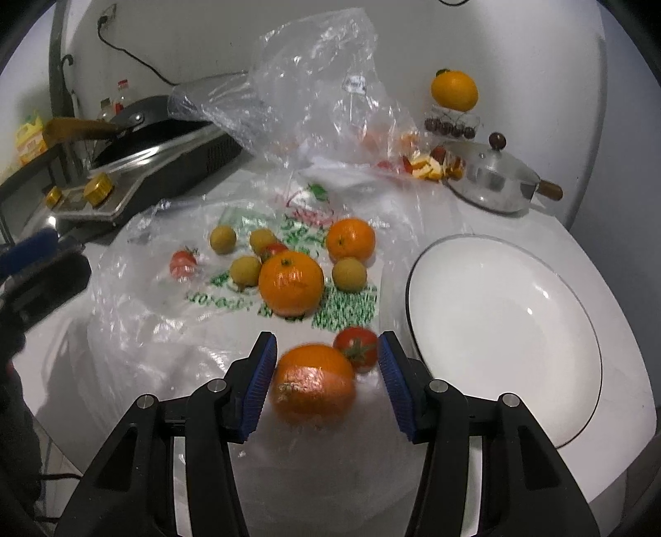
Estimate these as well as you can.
**Question:** Find the real distance, not the image one, between the spot at pixel (229,408) and the spot at pixel (307,437). Report lengths in m. Leave out the unit.
**Answer:** 0.068

**Question:** Of the spot at pixel (247,288) and the spot at pixel (355,53), which one is farther from the camera?
**Answer:** spot at pixel (355,53)

**Question:** Could you figure out which of the spot at pixel (493,333) and the spot at pixel (229,408) is farther away?
**Answer:** spot at pixel (493,333)

